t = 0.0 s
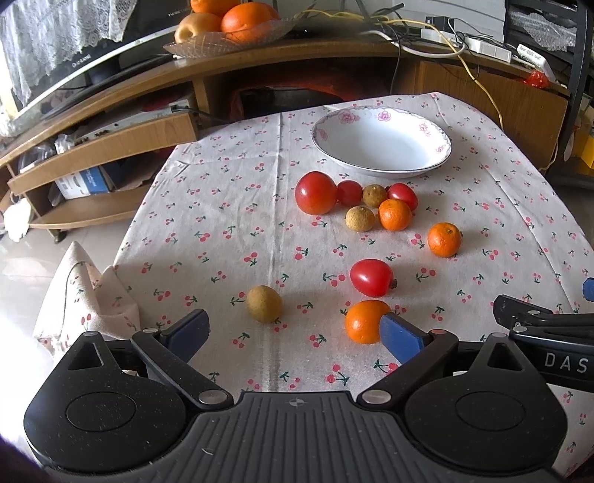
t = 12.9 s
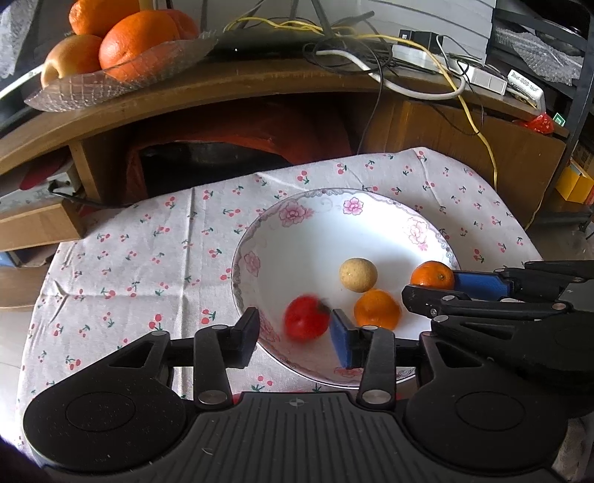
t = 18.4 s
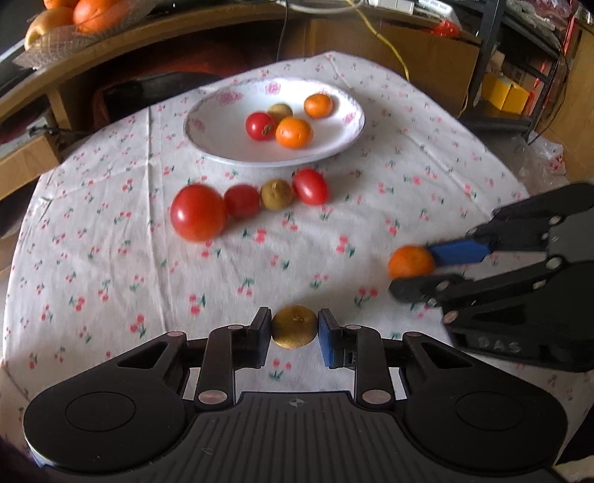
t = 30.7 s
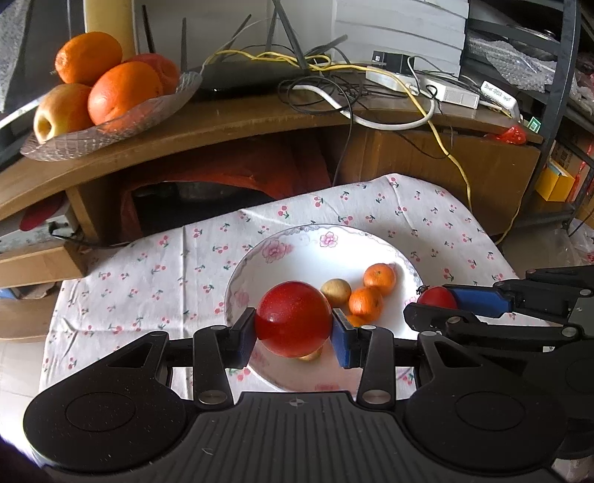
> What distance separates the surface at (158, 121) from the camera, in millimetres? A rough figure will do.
258 mm
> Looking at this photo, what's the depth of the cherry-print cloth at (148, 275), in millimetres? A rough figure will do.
294 mm
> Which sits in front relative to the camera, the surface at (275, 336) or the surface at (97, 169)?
the surface at (275, 336)
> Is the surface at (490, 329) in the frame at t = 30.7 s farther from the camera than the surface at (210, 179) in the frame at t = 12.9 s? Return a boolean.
false
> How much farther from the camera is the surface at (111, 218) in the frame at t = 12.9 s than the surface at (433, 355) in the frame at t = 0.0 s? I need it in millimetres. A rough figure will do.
205 mm
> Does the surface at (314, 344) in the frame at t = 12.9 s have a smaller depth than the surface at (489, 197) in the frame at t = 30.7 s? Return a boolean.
true
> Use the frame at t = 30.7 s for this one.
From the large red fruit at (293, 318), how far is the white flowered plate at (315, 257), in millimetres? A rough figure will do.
171 mm
